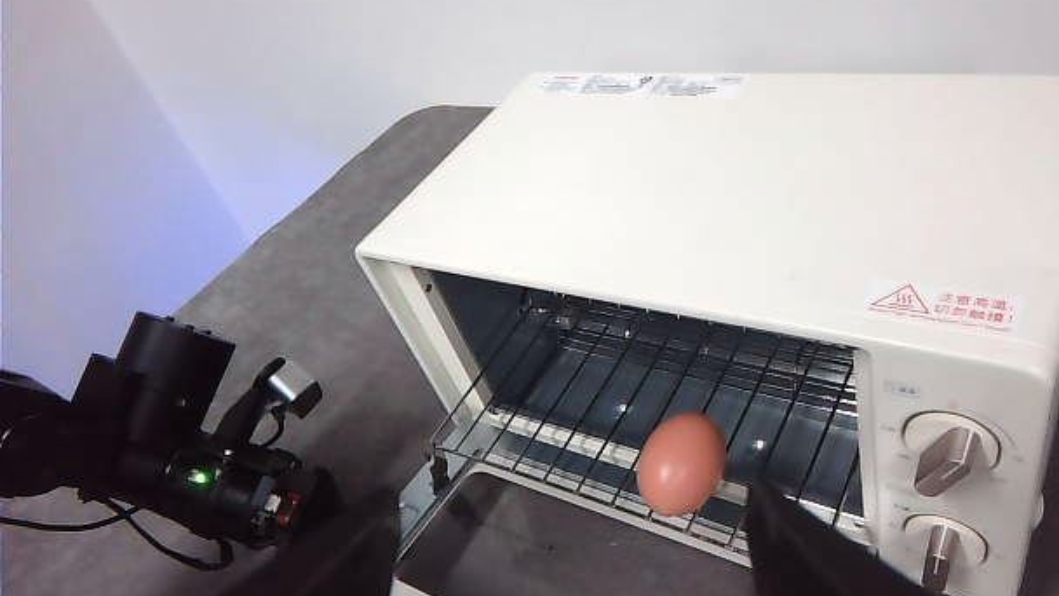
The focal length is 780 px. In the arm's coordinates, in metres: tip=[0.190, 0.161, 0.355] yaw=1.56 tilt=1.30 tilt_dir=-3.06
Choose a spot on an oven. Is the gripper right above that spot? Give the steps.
Oven: pixel (833, 265)
Where the gripper would land: below the image
Error right in the image: about 0.079 m
Error up in the image: about 0.204 m
Image right, in the arm's axes = (cos(yaw), sin(yaw)) = (cos(1.56), sin(1.56)) = (0.011, 1.000)
Image up, in the arm's axes = (-sin(yaw), cos(yaw)) = (-1.000, 0.011)
Move = error right * image right + error up * image up = 0.079 * (0.011, 1.000) + 0.204 * (-1.000, 0.011) = (-0.203, 0.081) m
Goal = tip + move = (0.190, 0.161) + (-0.203, 0.081) = (-0.013, 0.242) m
Length of the move = sqrt((-0.203)^2 + 0.081^2) = 0.219 m
Lined up (within 0.02 m)? 0.219 >= 0.02, so no
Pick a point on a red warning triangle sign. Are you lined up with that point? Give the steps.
Red warning triangle sign: pixel (908, 300)
Where the gripper would land: below the image
Error right in the image: about 0.100 m
Error up in the image: about 0.174 m
Image right, in the arm's axes = (cos(yaw), sin(yaw)) = (cos(1.56), sin(1.56)) = (0.011, 1.000)
Image up, in the arm's axes = (-sin(yaw), cos(yaw)) = (-1.000, 0.011)
Move = error right * image right + error up * image up = 0.100 * (0.011, 1.000) + 0.174 * (-1.000, 0.011) = (-0.173, 0.102) m
Goal = tip + move = (0.190, 0.161) + (-0.173, 0.102) = (0.017, 0.263) m
Length of the move = sqrt((-0.173)^2 + 0.102^2) = 0.201 m
Lined up (within 0.02 m)? 0.201 >= 0.02, so no
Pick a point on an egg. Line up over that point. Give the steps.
Egg: pixel (683, 457)
Where the gripper would land: below the image
Error right in the image: about -0.010 m
Error up in the image: about 0.207 m
Image right, in the arm's axes = (cos(yaw), sin(yaw)) = (cos(1.56), sin(1.56)) = (0.011, 1.000)
Image up, in the arm's axes = (-sin(yaw), cos(yaw)) = (-1.000, 0.011)
Move = error right * image right + error up * image up = -0.010 * (0.011, 1.000) + 0.207 * (-1.000, 0.011) = (-0.207, -0.008) m
Goal = tip + move = (0.190, 0.161) + (-0.207, -0.008) = (-0.017, 0.153) m
Length of the move = sqrt((-0.207)^2 + (-0.008)^2) = 0.207 m
Lined up already (within 0.02 m)? 0.207 >= 0.02, so no
